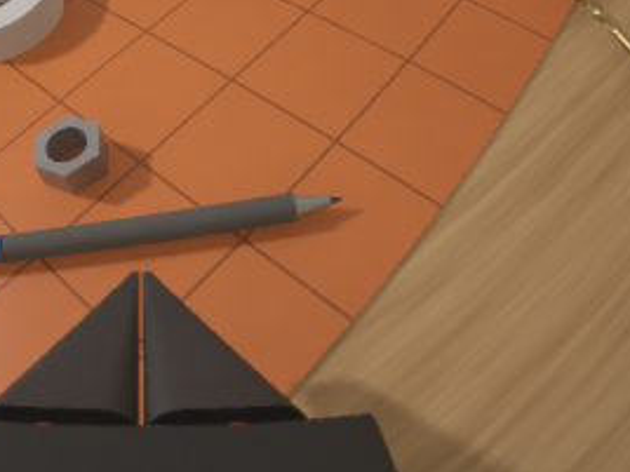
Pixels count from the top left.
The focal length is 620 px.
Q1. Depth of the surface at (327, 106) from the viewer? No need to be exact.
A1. ~24cm

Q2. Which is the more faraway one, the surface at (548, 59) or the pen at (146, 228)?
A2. the surface at (548, 59)

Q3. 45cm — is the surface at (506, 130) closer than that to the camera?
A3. yes

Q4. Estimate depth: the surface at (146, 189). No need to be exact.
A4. ~22cm

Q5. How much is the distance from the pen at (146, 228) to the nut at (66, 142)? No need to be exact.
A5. ~6cm

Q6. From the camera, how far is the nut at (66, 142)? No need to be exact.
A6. ~23cm

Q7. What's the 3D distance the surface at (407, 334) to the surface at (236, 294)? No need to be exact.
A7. ~6cm

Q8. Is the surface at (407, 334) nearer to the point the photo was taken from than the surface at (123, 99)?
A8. yes

